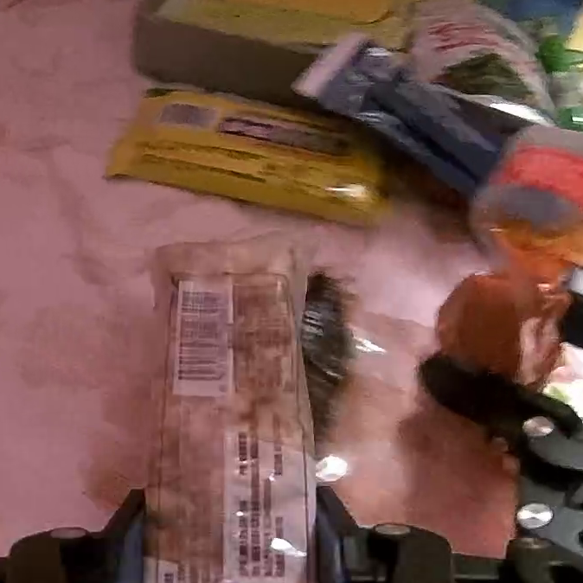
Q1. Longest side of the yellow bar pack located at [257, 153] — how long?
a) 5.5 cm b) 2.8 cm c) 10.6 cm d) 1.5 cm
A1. c

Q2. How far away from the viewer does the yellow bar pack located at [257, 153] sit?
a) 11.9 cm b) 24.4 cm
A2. b

